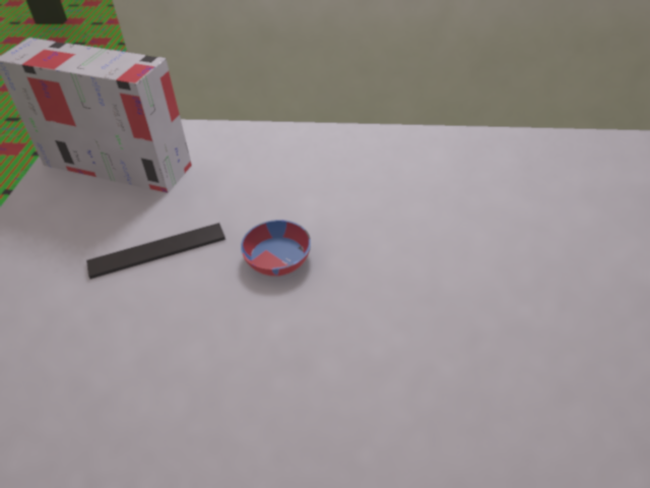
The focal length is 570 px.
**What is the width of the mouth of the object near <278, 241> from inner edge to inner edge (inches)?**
3

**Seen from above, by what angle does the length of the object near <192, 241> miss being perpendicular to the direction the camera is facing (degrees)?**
22

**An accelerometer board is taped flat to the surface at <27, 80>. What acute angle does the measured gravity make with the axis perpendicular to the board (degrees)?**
90

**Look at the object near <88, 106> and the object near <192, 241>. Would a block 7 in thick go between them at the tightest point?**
no

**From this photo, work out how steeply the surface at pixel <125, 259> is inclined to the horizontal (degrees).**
2

